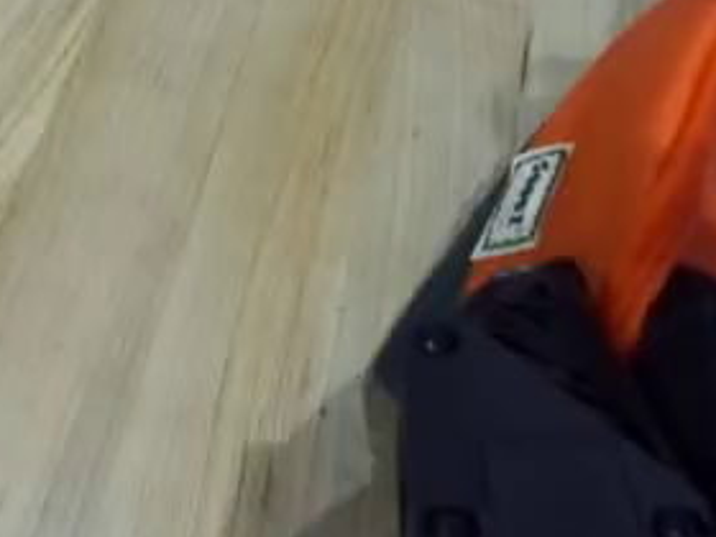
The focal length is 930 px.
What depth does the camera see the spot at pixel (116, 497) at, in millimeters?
Maybe 218mm.
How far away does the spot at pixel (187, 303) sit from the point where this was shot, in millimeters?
I'd estimate 244mm.
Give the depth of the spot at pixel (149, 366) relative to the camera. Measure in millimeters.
234mm from the camera.
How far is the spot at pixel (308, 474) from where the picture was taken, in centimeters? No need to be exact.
Looks like 23cm.
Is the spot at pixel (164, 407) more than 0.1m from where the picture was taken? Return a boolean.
true
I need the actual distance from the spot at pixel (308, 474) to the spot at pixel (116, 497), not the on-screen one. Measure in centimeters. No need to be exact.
I get 5cm.
